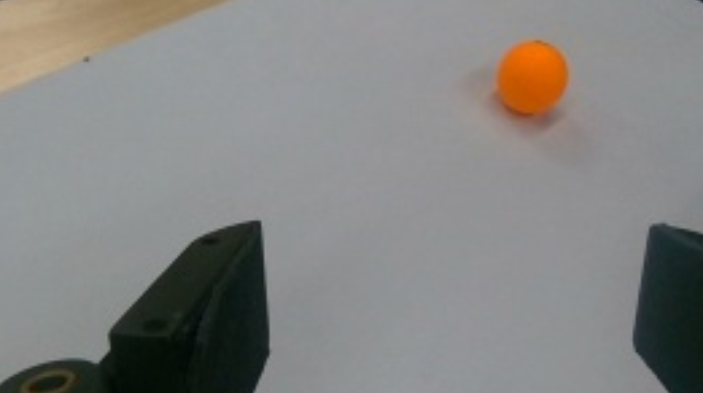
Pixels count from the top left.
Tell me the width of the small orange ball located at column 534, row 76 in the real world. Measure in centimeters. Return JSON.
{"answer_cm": 3.6}
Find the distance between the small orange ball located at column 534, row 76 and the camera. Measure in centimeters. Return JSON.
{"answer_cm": 32.1}
